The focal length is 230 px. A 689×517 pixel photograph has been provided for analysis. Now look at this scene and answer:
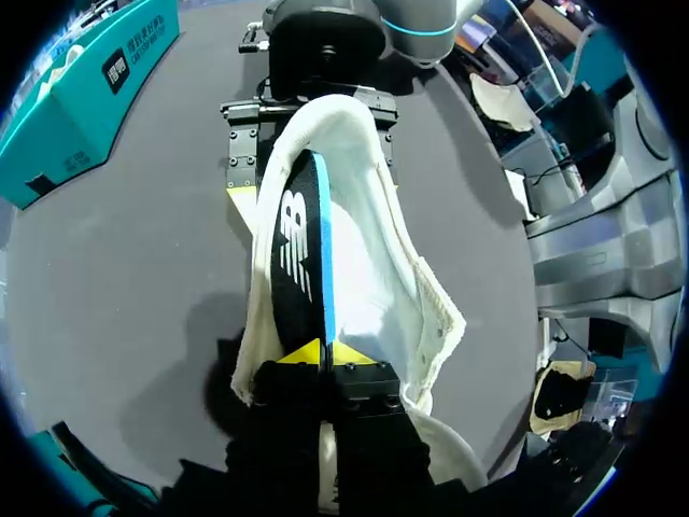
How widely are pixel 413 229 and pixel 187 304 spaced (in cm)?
22.5

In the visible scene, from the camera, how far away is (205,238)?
6.75 inches

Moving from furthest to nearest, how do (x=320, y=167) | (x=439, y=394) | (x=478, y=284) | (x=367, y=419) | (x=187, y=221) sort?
1. (x=478, y=284)
2. (x=439, y=394)
3. (x=187, y=221)
4. (x=320, y=167)
5. (x=367, y=419)

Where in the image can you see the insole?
(301, 248)

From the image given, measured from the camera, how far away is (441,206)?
244mm

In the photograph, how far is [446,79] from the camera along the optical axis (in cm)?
34.1

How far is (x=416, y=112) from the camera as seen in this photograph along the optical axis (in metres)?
0.274

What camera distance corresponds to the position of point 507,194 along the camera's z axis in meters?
0.299

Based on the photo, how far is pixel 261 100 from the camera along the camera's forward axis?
0.129m

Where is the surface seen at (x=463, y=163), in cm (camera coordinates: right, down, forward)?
(18.6, -13.8, 27.6)

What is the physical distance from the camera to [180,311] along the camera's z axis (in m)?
0.154

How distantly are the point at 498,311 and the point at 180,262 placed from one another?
36.5 centimetres

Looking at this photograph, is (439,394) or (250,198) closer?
(250,198)

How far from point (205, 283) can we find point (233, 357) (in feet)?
0.210

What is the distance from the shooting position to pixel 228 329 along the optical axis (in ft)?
0.535

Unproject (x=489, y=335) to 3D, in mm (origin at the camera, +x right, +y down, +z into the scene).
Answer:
(194, 99, 230)

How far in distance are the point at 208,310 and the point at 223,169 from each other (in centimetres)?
12.9

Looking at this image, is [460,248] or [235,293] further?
[460,248]
